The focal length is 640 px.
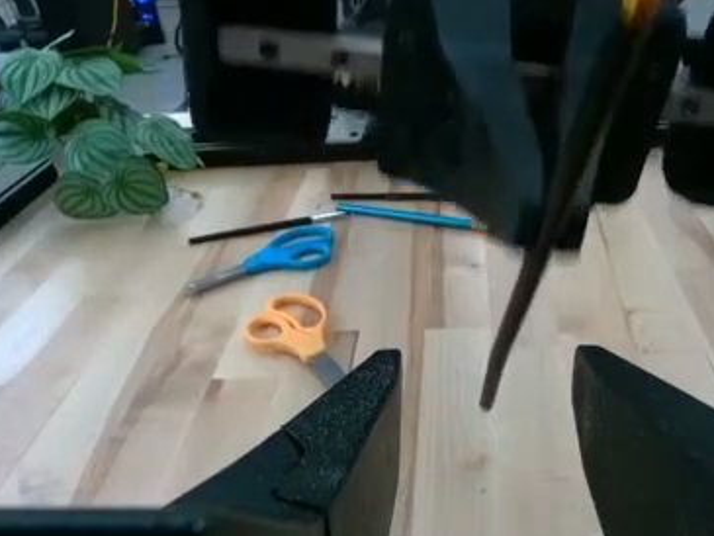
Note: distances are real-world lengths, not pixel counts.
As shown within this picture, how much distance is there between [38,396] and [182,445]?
0.375 feet

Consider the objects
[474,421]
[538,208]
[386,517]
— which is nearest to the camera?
[386,517]

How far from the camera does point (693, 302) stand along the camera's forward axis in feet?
1.318

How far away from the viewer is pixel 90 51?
61.2 centimetres

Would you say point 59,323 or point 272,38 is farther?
point 59,323

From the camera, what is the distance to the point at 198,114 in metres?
0.187

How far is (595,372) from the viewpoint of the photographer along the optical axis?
90 mm

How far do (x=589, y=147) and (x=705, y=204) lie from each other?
11.7 centimetres

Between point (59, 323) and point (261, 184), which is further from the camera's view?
point (261, 184)

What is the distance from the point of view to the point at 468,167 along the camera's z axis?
0.139 metres

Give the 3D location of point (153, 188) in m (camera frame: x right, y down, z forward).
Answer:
(-0.179, -0.071, 0.588)

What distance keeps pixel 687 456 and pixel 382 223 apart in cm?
48.1

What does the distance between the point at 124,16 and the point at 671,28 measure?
14.975 feet

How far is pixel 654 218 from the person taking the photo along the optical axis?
0.496 m

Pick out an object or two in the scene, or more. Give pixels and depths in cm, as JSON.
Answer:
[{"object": "thin dark brush", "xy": [552, 225], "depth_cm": 10.8}]

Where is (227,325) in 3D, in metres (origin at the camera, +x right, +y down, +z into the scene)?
(-0.087, 0.040, 0.451)

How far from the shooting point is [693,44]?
0.545 feet

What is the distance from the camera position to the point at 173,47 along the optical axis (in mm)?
4156
